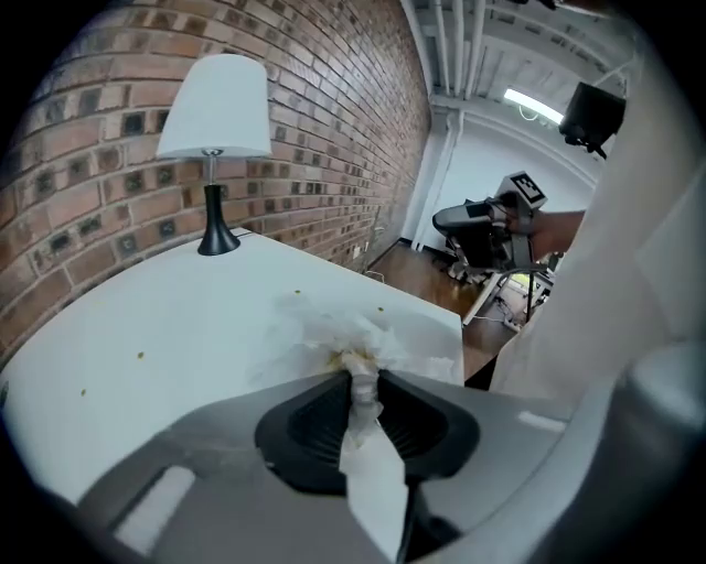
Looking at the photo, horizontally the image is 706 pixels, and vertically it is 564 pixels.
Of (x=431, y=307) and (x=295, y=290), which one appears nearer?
(x=295, y=290)

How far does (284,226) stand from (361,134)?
0.700 meters

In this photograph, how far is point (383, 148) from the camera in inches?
40.49

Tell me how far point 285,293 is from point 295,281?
0.115 ft

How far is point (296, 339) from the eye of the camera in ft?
0.570

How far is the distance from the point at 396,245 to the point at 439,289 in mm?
1311

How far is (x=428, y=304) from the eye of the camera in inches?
11.12

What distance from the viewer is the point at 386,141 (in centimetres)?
102.8

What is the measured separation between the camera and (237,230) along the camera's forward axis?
0.401m

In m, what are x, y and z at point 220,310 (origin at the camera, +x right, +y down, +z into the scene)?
(-0.180, 0.029, 0.179)

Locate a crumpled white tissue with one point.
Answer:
[341, 336]

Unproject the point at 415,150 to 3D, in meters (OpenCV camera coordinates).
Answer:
(0.749, -1.844, 1.813)

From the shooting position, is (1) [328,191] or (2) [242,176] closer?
(2) [242,176]

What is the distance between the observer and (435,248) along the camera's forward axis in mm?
2897

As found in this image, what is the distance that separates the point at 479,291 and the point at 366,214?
81.46 inches

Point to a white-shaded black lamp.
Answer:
[216,143]

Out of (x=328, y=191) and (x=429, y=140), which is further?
(x=429, y=140)

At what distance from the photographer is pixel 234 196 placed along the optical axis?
37.4 centimetres

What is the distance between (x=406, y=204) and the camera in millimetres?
2495
